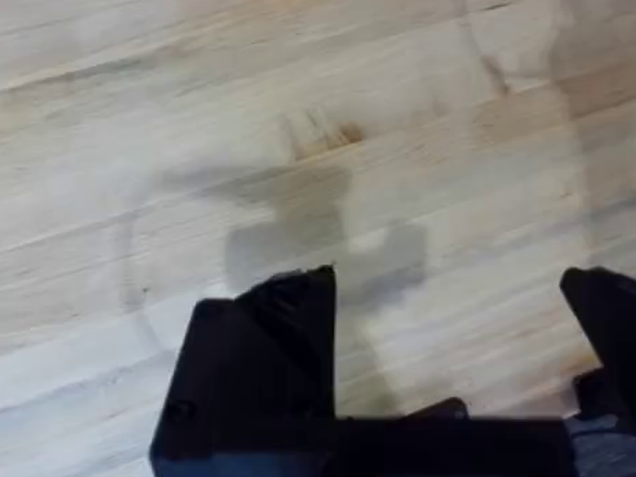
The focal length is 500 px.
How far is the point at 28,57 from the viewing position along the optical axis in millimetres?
468

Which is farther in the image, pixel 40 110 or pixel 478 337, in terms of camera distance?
pixel 478 337

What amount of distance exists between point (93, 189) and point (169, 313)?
137 mm

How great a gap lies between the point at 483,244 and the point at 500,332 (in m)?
0.098

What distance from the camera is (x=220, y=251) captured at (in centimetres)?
49.6

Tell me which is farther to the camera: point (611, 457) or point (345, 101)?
point (611, 457)

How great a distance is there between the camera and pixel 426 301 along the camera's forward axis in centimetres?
52.4

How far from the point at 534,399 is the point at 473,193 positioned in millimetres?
237

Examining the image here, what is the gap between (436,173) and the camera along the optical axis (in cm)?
51.8

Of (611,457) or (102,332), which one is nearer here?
(102,332)

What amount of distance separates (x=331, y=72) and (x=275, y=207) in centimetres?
14.5

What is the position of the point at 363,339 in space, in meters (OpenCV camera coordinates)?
(0.048, 0.105, 0.518)

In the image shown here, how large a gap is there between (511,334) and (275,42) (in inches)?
15.36

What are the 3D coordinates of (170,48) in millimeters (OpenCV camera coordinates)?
(-139, -179, 482)

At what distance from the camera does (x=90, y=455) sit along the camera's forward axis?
49.1 centimetres

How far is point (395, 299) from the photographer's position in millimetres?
520

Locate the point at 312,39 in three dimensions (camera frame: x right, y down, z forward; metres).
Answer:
(-0.005, -0.196, 0.497)

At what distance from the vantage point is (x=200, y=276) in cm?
49.5

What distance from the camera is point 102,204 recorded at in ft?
1.579

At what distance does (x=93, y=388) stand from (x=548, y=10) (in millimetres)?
600

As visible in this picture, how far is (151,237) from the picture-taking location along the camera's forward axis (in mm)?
488
